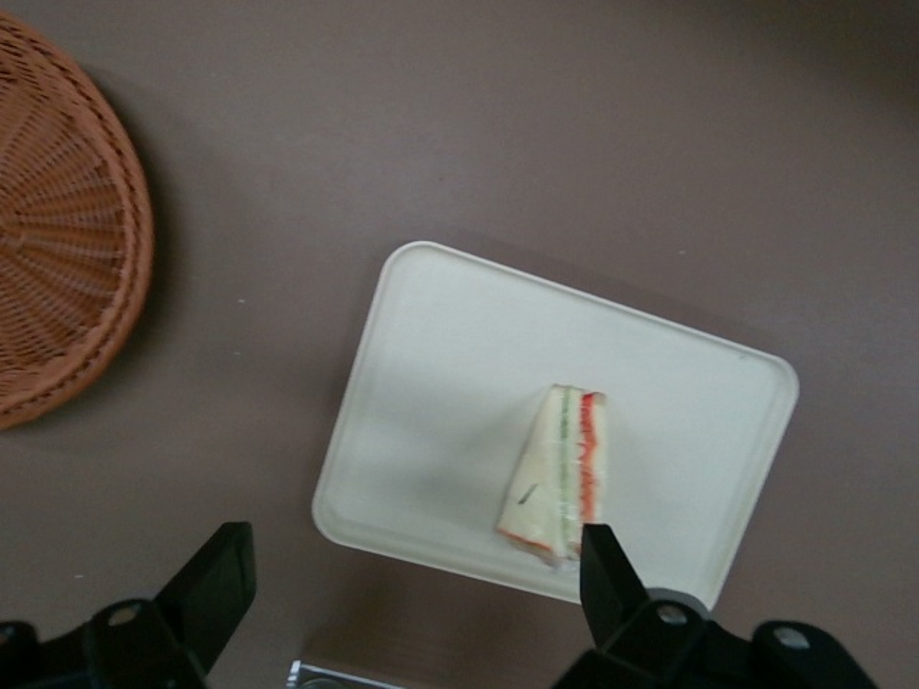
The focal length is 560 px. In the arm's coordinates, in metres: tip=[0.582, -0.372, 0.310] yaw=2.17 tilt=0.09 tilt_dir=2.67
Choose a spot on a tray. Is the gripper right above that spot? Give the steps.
Tray: at (467, 340)
Where the gripper would land: (418, 370)
Gap right in the image ~ 0.040 m
Gap up in the image ~ 0.023 m
Image right, in the arm's axes = (cos(yaw), sin(yaw)) = (cos(2.17), sin(2.17)) = (-0.564, 0.826)
Image up, in the arm's axes = (-sin(yaw), cos(yaw)) = (-0.826, -0.564)
Move = gap right * image right + gap up * image up = 0.040 * (-0.564, 0.826) + 0.023 * (-0.826, -0.564) = (-0.042, 0.020) m
Target = tip + move = (0.582, -0.372) + (-0.042, 0.020) = (0.540, -0.352) m
Length of the move = sqrt((-0.042)**2 + 0.020**2) = 0.047 m
Lined up (within 0.02 m)? 0.047 >= 0.02, so no
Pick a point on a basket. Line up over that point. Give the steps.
Basket: at (75, 201)
Where the gripper would land: (418, 370)
Gap right in the image ~ -0.251 m
Gap up in the image ~ 0.135 m
Image right, in the arm's axes = (cos(yaw), sin(yaw)) = (cos(2.17), sin(2.17)) = (-0.564, 0.826)
Image up, in the arm's axes = (-sin(yaw), cos(yaw)) = (-0.826, -0.564)
Move = gap right * image right + gap up * image up = -0.251 * (-0.564, 0.826) + 0.135 * (-0.826, -0.564) = (0.030, -0.283) m
Target = tip + move = (0.582, -0.372) + (0.030, -0.283) = (0.612, -0.655) m
Length of the move = sqrt(0.030**2 + (-0.283)**2) = 0.285 m
Already lined up (within 0.02 m)? 0.285 >= 0.02, so no
